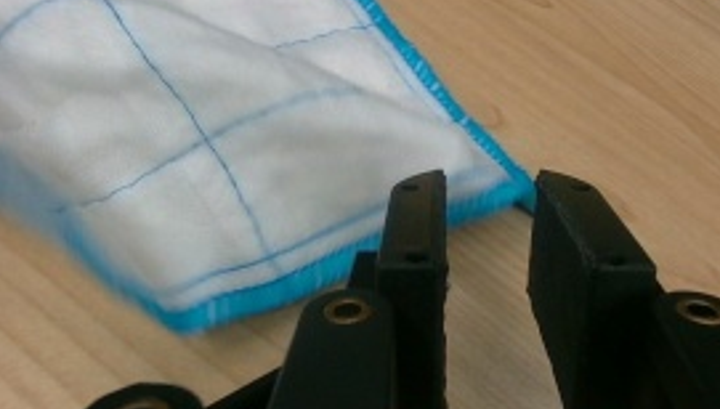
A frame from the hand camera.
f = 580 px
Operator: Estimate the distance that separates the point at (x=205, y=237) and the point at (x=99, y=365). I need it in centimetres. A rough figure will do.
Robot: 4 centimeters
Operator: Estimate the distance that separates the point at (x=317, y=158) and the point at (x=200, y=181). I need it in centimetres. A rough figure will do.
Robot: 3 centimeters
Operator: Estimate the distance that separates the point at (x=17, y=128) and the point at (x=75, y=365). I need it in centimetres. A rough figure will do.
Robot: 6 centimeters
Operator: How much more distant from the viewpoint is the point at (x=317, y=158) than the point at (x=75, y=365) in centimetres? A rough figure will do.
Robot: 3 centimeters
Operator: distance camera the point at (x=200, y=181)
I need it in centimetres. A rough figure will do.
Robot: 16 centimeters
